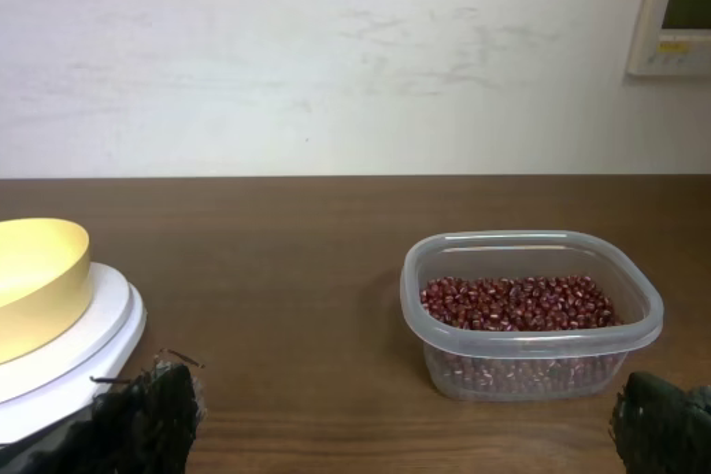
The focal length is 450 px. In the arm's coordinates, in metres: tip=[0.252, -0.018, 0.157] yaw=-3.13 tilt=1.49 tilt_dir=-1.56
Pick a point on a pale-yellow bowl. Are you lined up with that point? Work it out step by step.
Pale-yellow bowl: pixel (33, 250)
Where the gripper would land, going straight down: below the picture
Offset right in the picture ≈ -0.282 m
Offset up in the picture ≈ 0.210 m
Picture right, in the arm's axes = (cos(yaw), sin(yaw)) = (cos(-3.13), sin(-3.13)) = (-1.000, -0.012)
Picture up, in the arm's axes = (-sin(yaw), cos(yaw)) = (0.012, -1.000)
Move = offset right * picture right + offset up * picture up = -0.282 * (-1.000, -0.012) + 0.210 * (0.012, -1.000) = (0.285, -0.207) m
Target = tip + move = (0.252, -0.018) + (0.285, -0.207) = (0.537, -0.225) m
Length of the move = sqrt(0.285^2 + (-0.207)^2) = 0.352 m
Lined up (within 0.02 m)? 0.352 >= 0.02, so no
